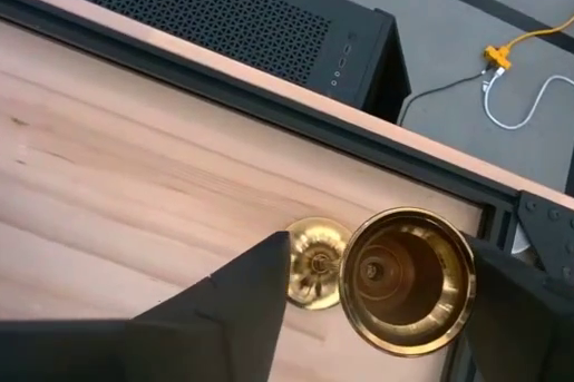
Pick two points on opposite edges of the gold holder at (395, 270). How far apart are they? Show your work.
True size ≈ 3.1 cm
Opposite edges: (381, 213), (381, 350)
Apparent size = 350 − 213 = 137 px
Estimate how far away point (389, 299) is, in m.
0.10
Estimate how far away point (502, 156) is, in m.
1.26
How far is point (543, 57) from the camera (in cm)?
137.9
